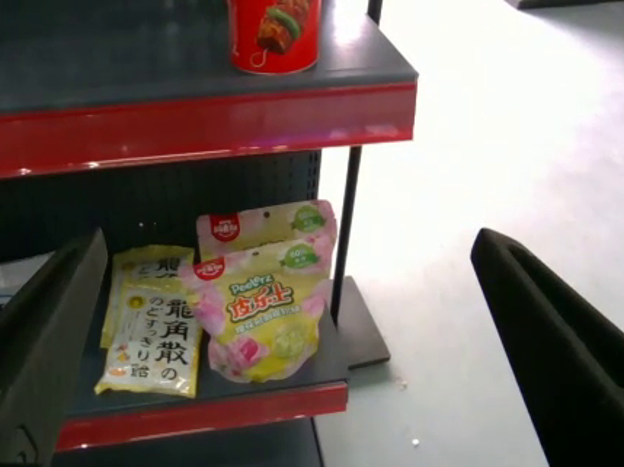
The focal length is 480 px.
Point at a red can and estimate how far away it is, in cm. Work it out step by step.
Pixel: (272, 24)
Opposite edges: (232, 37), (317, 37)
Size in the image = 317 - 232 = 85 px
True size ≈ 5.9 cm
Distance = focal length × true size / size in the image = 480 × 5.9 / 85 = 33.3 cm
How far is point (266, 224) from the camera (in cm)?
58.2
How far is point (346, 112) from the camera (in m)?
0.336
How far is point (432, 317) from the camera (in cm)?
134.6
